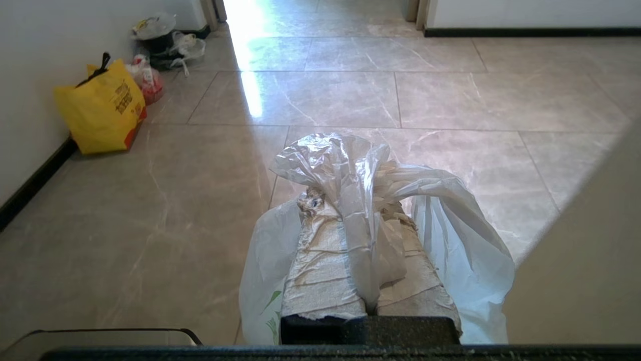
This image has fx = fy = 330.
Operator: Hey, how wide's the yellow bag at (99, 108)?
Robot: 28.5 cm
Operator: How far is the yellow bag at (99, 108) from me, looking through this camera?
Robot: 106.4 cm
